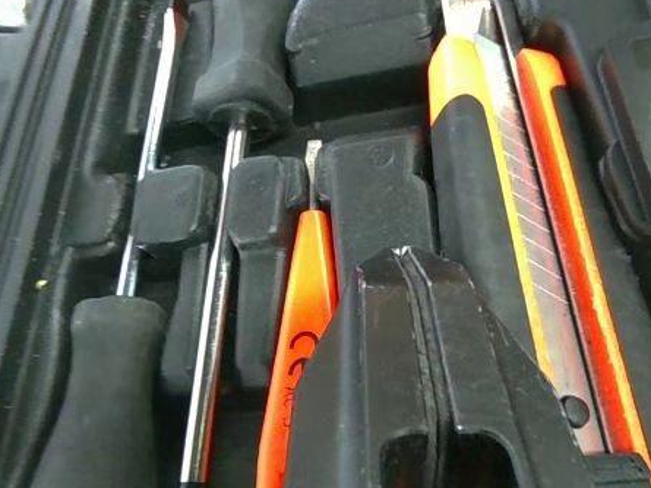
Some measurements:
I'd like to know which is nearer the camera: the spot at <309, 395> or the spot at <157, 449>. Answer in a sentence.
Looking at the spot at <309, 395> and the spot at <157, 449>, what sits nearer the lens is the spot at <309, 395>.
How far back from the lens is the utility knife seen at <531, 178>? I need it in cm. Answer in a sentence.
The utility knife seen at <531, 178> is at a depth of 11.1 cm.
What's the depth to the spot at <8, 34>? I need it in cm. Answer in a sentence.
Judging by eye, the spot at <8, 34> is 17.9 cm from the camera.
Give me the range from the camera to the spot at <167, 357>. I need it in cm. Answer in a sentence.
The camera's distance to the spot at <167, 357> comes out to 12.2 cm.
Depth-wise, which is further back, the spot at <344, 104> or the spot at <604, 132>? Answer in a sentence.
Of the spot at <344, 104> and the spot at <604, 132>, the one farther from the camera is the spot at <344, 104>.
Distance of the spot at <408, 97> from the lens? I need it in cm. Answer in a sentence.
The photo places the spot at <408, 97> at a depth of 14.2 cm.
How far apart, point to point, are the utility knife seen at <531, 178> and the spot at <167, 357>? I need it in cm. Answer in a sentence.
A string stretched from the utility knife seen at <531, 178> to the spot at <167, 357> would measure 8.2 cm.
